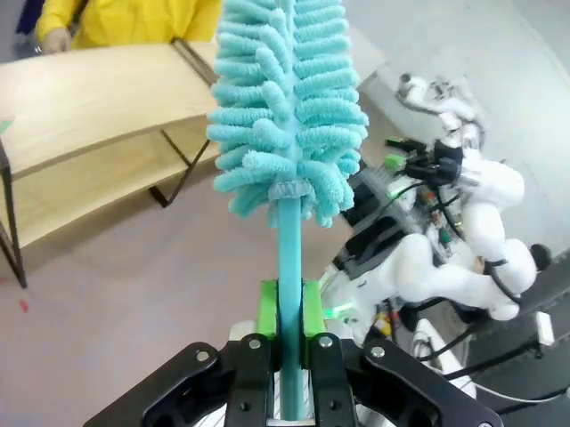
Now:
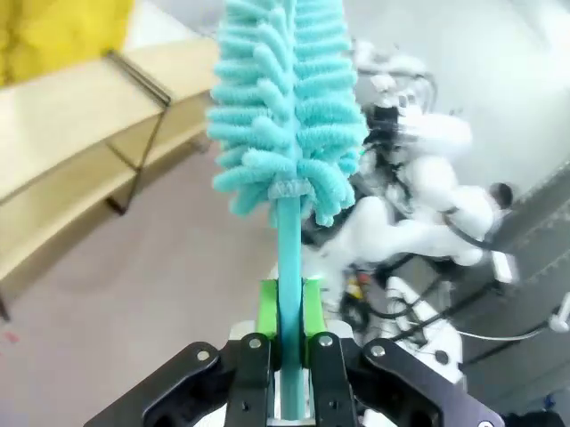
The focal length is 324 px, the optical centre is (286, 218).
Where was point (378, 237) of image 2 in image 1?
[420, 276]
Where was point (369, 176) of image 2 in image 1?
[413, 214]
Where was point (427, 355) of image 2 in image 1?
hidden
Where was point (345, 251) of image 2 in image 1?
[383, 285]
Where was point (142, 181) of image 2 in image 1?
[192, 177]
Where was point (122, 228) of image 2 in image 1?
[161, 220]
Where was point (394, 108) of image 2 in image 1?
[460, 148]
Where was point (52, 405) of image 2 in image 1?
[50, 385]
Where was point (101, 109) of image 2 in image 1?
[167, 93]
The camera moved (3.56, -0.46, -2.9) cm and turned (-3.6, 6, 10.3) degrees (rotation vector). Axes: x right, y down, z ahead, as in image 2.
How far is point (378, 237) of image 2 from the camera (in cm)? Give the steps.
Match in image 1: (420, 276)
Lens distortion: too large to triangulate
Depth ≈ 96.2 cm
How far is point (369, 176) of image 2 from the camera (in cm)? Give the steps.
Match in image 1: (413, 214)
Lens distortion: too large to triangulate
Depth ≈ 215.6 cm
